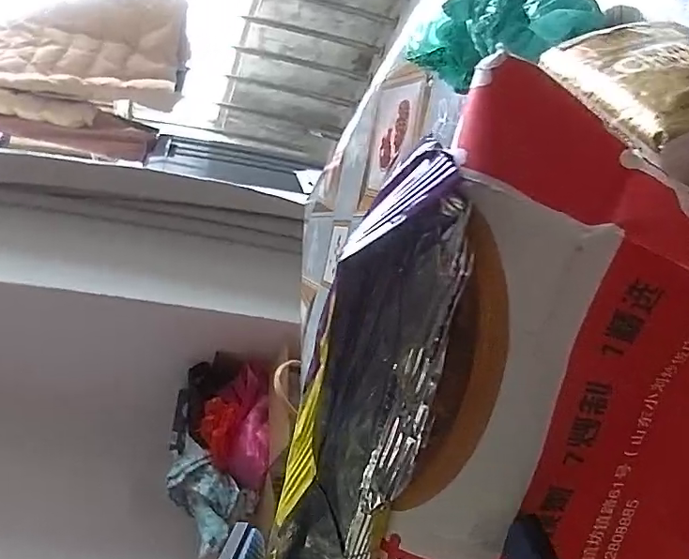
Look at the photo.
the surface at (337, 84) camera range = 247 cm
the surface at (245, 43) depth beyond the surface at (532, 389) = 220 cm
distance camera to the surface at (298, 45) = 232 cm
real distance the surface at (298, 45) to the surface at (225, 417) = 164 cm
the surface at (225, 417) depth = 135 cm
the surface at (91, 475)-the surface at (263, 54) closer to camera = the surface at (91, 475)
